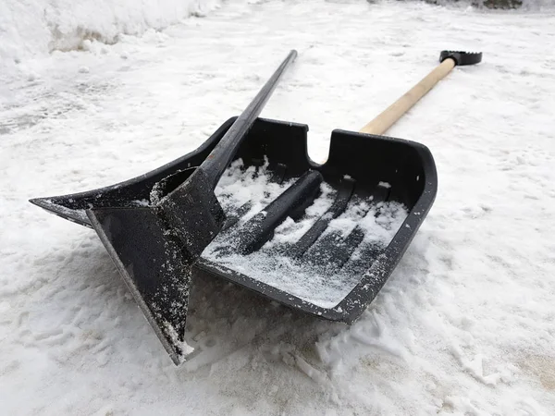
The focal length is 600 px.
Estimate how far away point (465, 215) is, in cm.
99.5
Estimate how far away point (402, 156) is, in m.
0.94
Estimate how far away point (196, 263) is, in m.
0.75
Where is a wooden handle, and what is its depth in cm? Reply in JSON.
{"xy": [408, 100], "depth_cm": 135.2}
